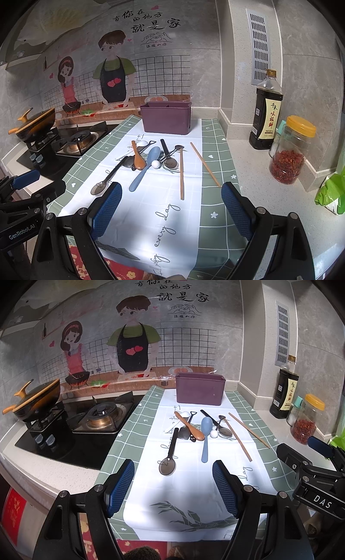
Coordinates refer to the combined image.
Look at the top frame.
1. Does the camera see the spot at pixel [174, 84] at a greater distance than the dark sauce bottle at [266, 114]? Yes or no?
yes
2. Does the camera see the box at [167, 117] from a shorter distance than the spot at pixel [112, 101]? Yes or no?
yes
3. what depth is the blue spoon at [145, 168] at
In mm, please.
341 millimetres
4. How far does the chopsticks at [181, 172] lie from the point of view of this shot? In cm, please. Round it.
32 centimetres
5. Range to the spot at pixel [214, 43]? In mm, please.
440 millimetres
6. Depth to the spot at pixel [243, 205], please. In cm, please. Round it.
7 centimetres
